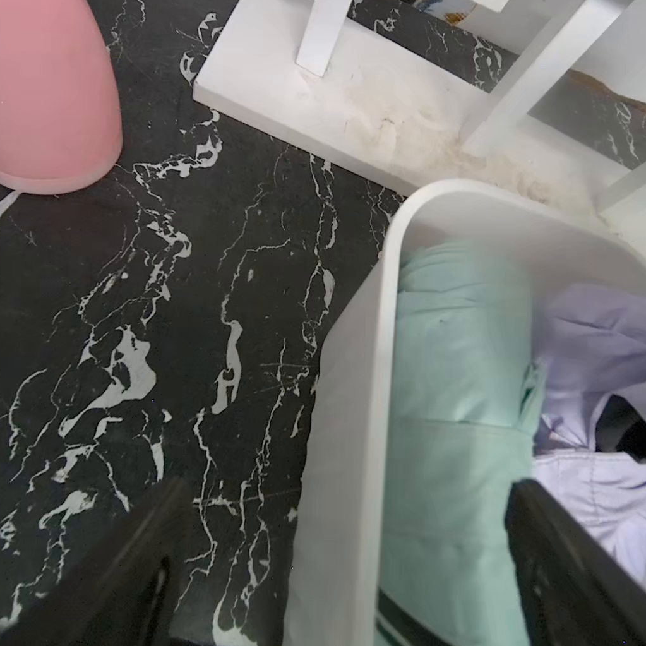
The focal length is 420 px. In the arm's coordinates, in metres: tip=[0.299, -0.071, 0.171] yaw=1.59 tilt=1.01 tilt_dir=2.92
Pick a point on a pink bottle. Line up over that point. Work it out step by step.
Pink bottle: at (17, 62)
Going straight down, the gripper lands at: (244, 503)
Gap right in the picture ~ -0.127 m
Gap up in the picture ~ 0.154 m
Picture right, in the arm's axes = (cos(yaw), sin(yaw)) = (cos(1.59), sin(1.59)) = (-0.019, 1.000)
Picture up, in the arm's axes = (-sin(yaw), cos(yaw)) = (-1.000, -0.019)
Move = gap right * picture right + gap up * picture up = -0.127 * (-0.019, 1.000) + 0.154 * (-1.000, -0.019) = (-0.152, -0.130) m
Goal = tip + move = (0.299, -0.071) + (-0.152, -0.130) = (0.147, -0.201) m
Length of the move = sqrt((-0.152)**2 + (-0.130)**2) = 0.200 m
Lined up before moving (within 0.02 m)? 0.200 >= 0.02, so no
